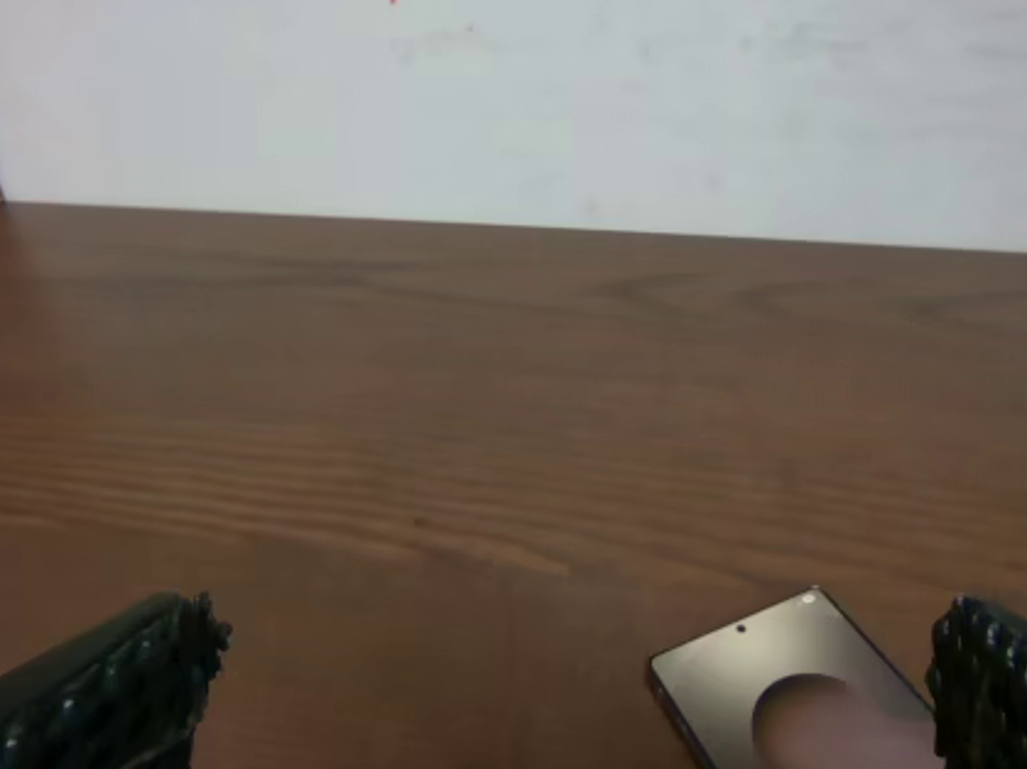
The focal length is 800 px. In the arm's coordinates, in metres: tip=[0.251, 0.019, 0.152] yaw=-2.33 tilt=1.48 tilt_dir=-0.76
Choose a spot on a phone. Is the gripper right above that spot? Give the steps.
Phone: at (802, 718)
Where the gripper would land: below the picture
Gap right in the picture ≈ 0.075 m
Gap up in the picture ≈ 0.095 m
Picture right, in the arm's axes = (cos(yaw), sin(yaw)) = (cos(-2.33), sin(-2.33)) = (-0.688, -0.725)
Picture up, in the arm's axes = (-sin(yaw), cos(yaw)) = (0.725, -0.688)
Move = gap right × picture right + gap up × picture up = 0.075 × (-0.688, -0.725) + 0.095 × (0.725, -0.688) = (0.017, -0.120) m
New position = tip + move = (0.251, 0.019) + (0.017, -0.120) = (0.268, -0.101) m
Length of the move = √(0.017² + (-0.120)²) = 0.121 m
Lined up (within 0.02 m)? 0.121 ≥ 0.02, so no
